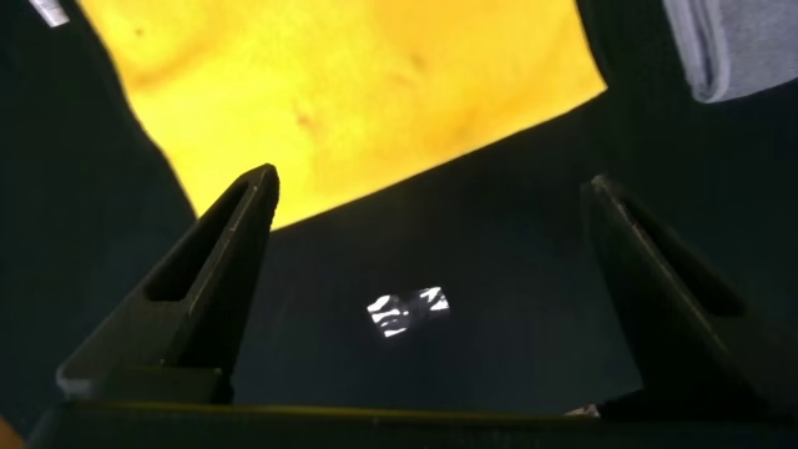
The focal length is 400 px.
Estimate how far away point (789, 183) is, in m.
0.250
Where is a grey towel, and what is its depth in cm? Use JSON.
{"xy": [736, 35], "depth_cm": 20.0}
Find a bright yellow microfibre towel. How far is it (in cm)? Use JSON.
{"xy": [350, 91], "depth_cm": 26.3}
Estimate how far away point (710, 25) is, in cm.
20.2
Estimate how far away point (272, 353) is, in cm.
34.6
